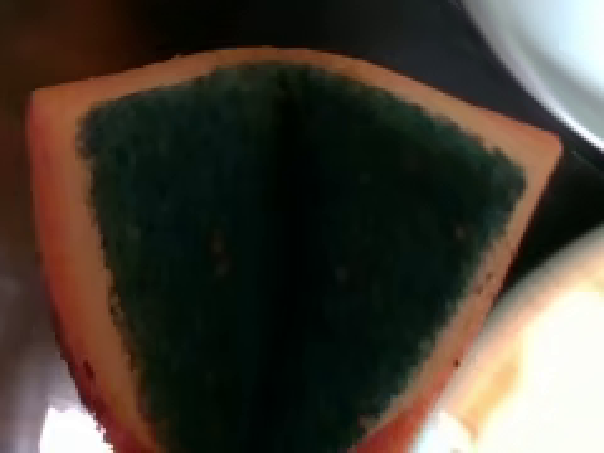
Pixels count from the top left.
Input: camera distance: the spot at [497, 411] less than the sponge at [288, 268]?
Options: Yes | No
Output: No
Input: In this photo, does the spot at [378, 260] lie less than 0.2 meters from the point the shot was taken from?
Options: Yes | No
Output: Yes
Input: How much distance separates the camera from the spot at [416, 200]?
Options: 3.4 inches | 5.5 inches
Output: 3.4 inches
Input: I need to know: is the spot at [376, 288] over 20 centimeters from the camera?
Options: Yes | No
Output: No
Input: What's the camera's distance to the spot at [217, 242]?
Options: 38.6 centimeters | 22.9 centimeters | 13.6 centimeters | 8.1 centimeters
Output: 8.1 centimeters
